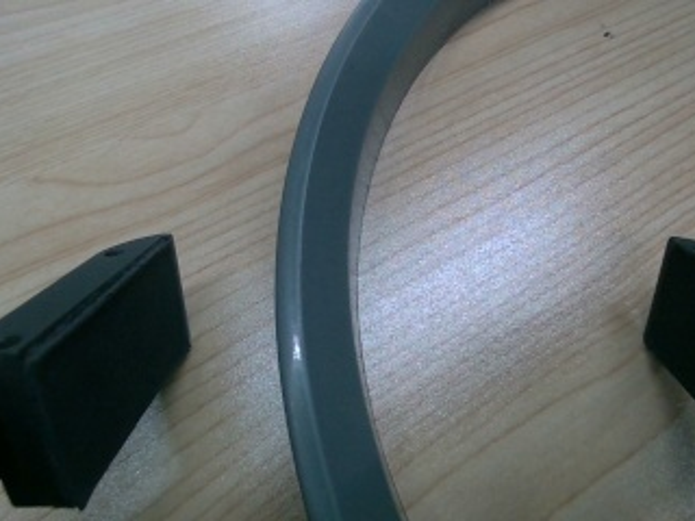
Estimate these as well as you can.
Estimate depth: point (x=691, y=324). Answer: 2.9 inches or so.
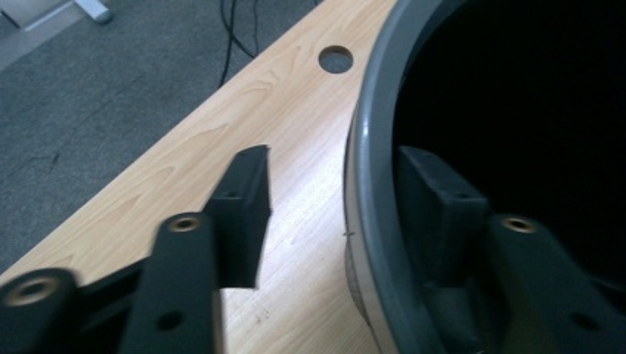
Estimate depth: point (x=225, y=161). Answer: 15.5 inches or so.
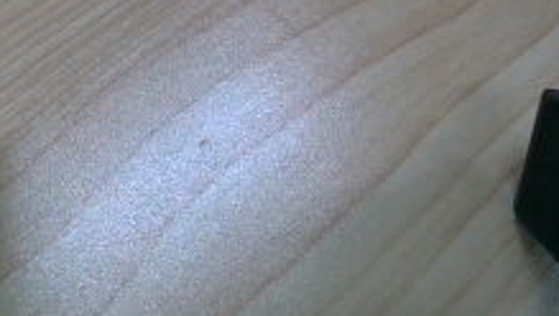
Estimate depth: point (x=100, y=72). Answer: 4.0 inches or so.
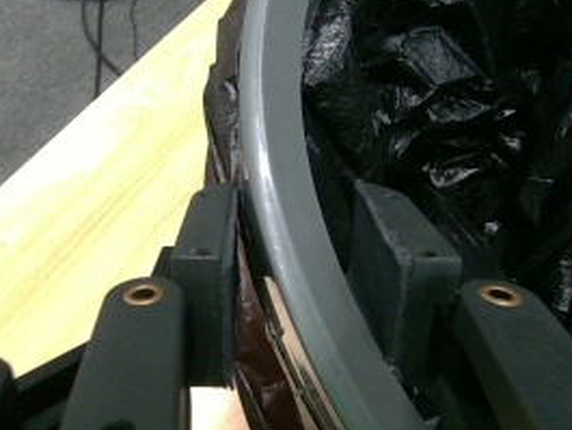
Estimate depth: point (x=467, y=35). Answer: 7.7 inches or so.
